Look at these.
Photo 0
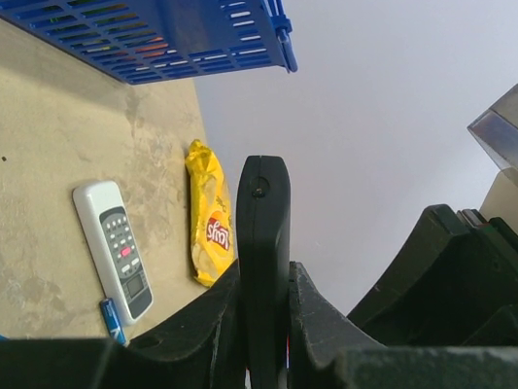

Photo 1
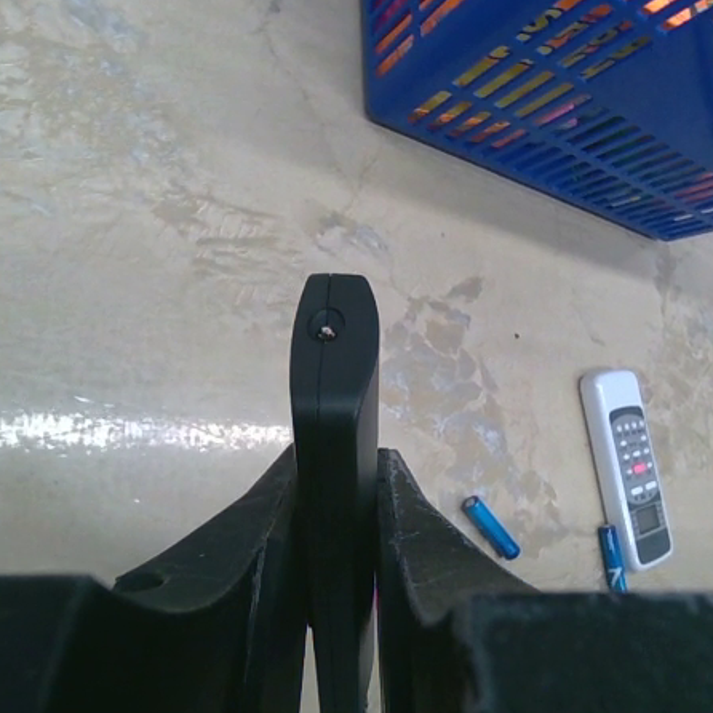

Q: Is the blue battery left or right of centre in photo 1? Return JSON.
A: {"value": "right"}
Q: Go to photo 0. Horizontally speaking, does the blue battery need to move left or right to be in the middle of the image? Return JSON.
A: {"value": "right"}
